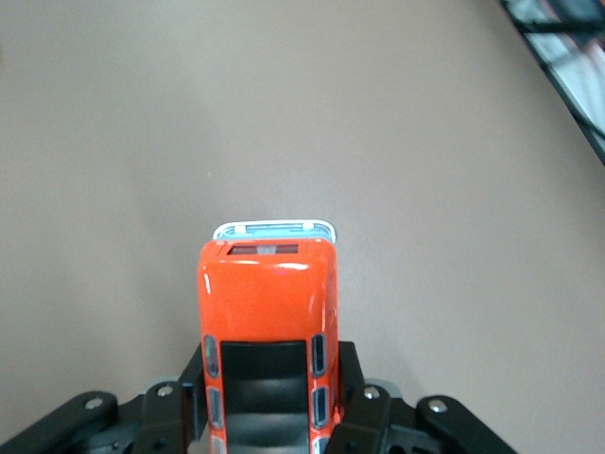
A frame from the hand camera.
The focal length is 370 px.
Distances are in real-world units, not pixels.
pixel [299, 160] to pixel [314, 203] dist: 4.1 cm
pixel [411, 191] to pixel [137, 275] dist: 24.3 cm
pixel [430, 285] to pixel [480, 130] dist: 14.7 cm
